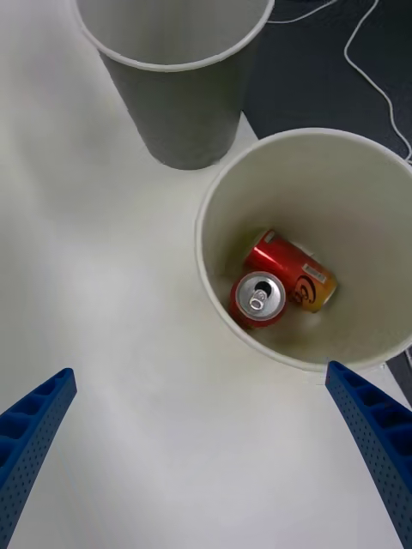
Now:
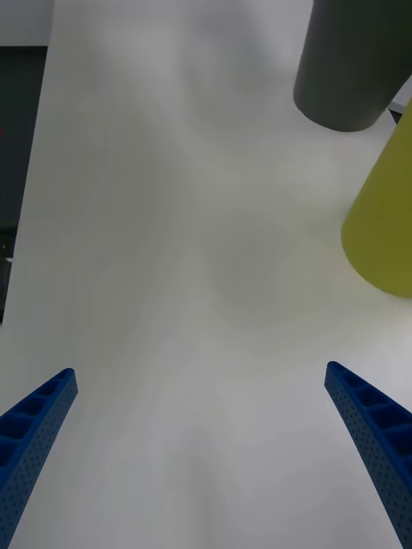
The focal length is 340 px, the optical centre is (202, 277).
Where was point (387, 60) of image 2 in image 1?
[202, 123]
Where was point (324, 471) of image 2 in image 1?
[245, 523]
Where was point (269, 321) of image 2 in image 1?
[176, 411]
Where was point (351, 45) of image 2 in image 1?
[161, 121]
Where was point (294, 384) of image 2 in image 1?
[208, 460]
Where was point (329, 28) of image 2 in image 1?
[133, 107]
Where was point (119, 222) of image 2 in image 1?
[21, 366]
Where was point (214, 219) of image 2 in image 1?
[103, 327]
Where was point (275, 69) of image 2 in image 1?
[118, 108]
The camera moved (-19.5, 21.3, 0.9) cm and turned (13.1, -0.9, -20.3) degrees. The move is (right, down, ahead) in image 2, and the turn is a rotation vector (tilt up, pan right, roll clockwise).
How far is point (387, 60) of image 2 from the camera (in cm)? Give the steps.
Match in image 1: (202, 123)
Lens distortion: too large to triangulate
Depth ≈ 45.6 cm
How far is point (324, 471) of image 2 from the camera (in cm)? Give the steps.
Match in image 1: (245, 523)
Lens distortion: too large to triangulate
Depth ≈ 34.3 cm
